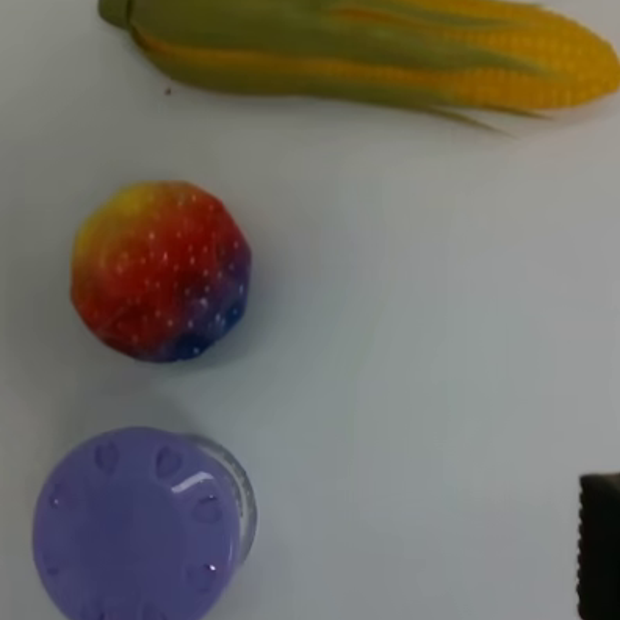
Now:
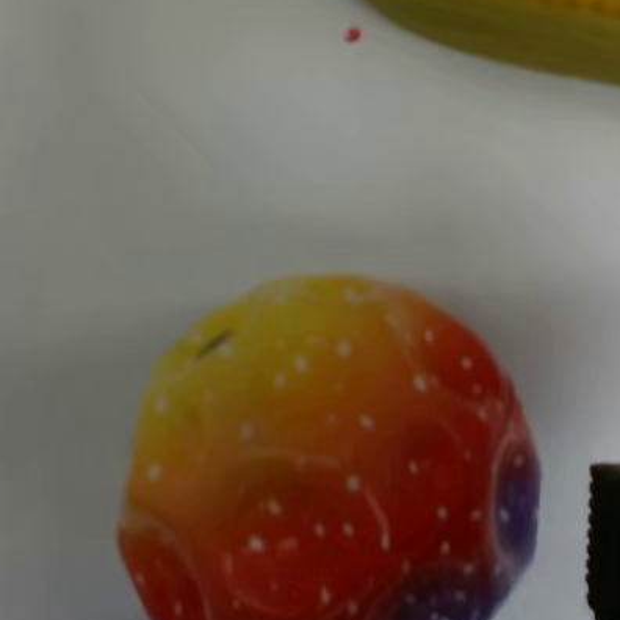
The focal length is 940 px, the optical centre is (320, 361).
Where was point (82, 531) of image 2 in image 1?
[85, 341]
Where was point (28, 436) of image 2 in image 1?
[55, 297]
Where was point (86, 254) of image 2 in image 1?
[78, 203]
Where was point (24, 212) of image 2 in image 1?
[46, 186]
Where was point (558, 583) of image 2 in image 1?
[313, 329]
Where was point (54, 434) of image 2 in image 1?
[67, 294]
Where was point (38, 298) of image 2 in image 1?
[55, 227]
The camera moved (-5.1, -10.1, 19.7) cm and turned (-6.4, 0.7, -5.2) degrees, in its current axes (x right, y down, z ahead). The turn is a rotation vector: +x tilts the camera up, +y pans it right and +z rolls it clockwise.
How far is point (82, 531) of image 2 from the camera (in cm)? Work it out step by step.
In image 1: (85, 341)
Lens distortion: small
Without the rotation = (85, 341) rotated by (6.4, -0.7, 5.2) degrees = (78, 213)
Disparity in y = 213 - 531 = -318 px
Pixels from centre = 213 - 361 = -148 px
Depth = (focal length × move down - pixels from centre × move ahead) / disparity = (940 × (-10.1) - (-148) × 19.7) / (-318) = (-9494 - (-2915.6)) / (-318) = -6578.4 / (-318) = 20.7 cm
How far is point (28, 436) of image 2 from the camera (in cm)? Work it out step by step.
In image 1: (55, 297)
Lens distortion: small
Without the rotation = (55, 297) rotated by (6.4, -0.7, 5.2) degrees = (50, 165)
Disparity in y = 165 - 436 = -271 px
Pixels from centre = 165 - 361 = -196 px
Depth = (focal length × move down - pixels from centre × move ahead) / disparity = (940 × (-10.1) - (-196) × 19.7) / (-271) = (-9494 - (-3861.2)) / (-271) = -5632.8 / (-271) = 20.8 cm
